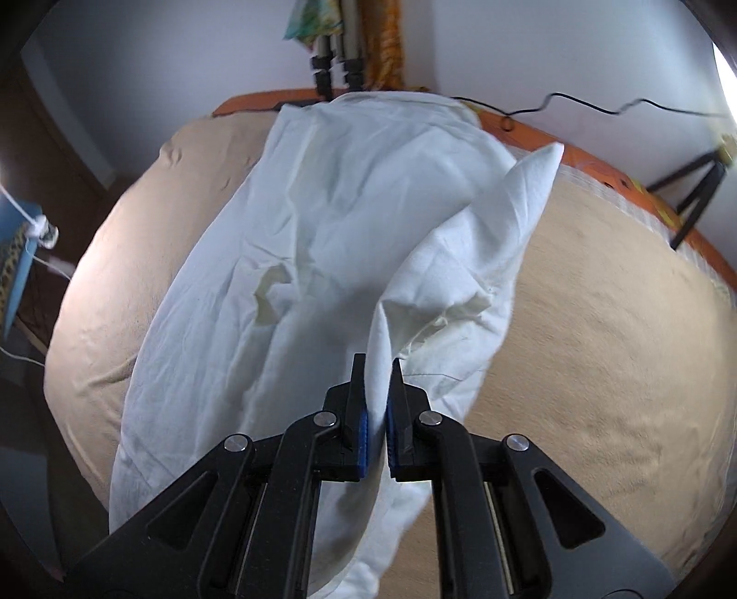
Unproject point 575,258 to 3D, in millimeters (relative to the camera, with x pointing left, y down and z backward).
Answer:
(-187, -29, -206)

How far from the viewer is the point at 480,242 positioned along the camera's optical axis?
5.07 inches

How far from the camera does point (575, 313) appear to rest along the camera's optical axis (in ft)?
0.608

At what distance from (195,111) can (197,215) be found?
48.5 cm

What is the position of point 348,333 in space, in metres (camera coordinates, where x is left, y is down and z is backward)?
(0.014, 0.029, -0.187)

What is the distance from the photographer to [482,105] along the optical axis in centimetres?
31.2

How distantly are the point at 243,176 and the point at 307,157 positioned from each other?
0.284 feet

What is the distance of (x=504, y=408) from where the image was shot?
0.162 m

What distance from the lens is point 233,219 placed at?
235 millimetres

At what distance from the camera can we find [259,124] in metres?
0.325

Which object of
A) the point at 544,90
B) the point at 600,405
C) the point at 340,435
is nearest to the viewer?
the point at 340,435

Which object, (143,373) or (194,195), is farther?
(194,195)

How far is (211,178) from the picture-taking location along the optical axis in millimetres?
288

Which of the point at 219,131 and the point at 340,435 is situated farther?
the point at 219,131

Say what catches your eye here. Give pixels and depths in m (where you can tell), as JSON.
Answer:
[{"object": "garment", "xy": [332, 230], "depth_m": 0.221}, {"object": "black cable", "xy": [599, 108]}, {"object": "blanket", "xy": [599, 349], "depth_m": 0.170}, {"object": "wall", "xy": [426, 38]}, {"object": "blue lamp", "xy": [14, 257]}, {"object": "tripod", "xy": [695, 194]}]

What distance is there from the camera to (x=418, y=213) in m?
0.215

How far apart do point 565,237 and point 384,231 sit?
0.172 metres

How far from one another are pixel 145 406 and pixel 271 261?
0.169 metres
